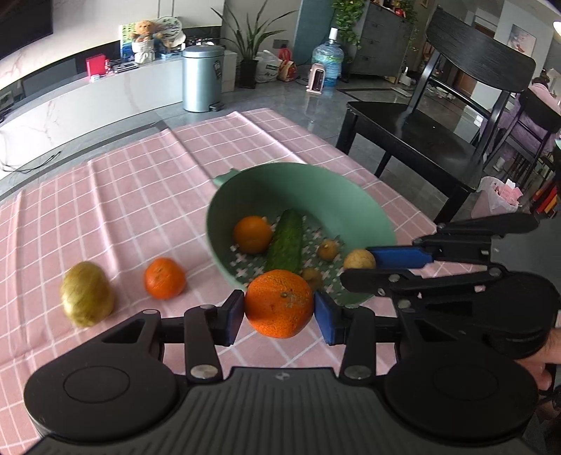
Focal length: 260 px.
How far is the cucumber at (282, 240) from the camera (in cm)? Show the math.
Actual size ≈ 3.5 cm
Opposite edges: (272, 239), (302, 242)
Size in the image = √((302 − 272)² + (242 − 239)²) = 30 px
Depth = focal length × actual size ÷ size in the image = 260 × 3.5 ÷ 30 = 30.3 cm
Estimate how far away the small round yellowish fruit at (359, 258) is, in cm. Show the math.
Actual size ≈ 2.3 cm
Opposite edges: (344, 259), (374, 258)
Size in the image = √((374 − 344)² + (259 − 258)²) = 30 px
Depth = focal length × actual size ÷ size in the image = 260 × 2.3 ÷ 30 = 19.9 cm
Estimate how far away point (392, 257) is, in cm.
18.5
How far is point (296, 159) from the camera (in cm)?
46.9
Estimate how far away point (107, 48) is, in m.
1.068
